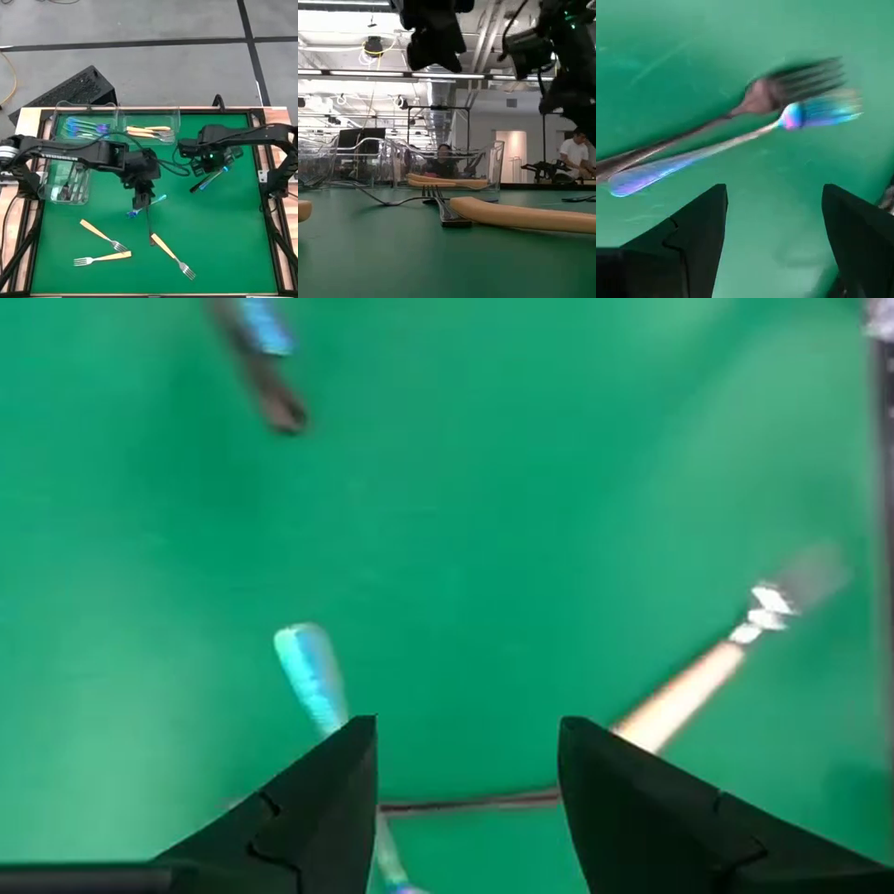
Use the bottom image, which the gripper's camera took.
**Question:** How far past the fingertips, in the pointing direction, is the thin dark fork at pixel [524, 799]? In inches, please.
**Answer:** It's 5.5 in.

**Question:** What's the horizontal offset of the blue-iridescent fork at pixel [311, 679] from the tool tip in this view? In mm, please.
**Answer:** Probably 56 mm to the left.

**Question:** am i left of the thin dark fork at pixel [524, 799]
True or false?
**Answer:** true

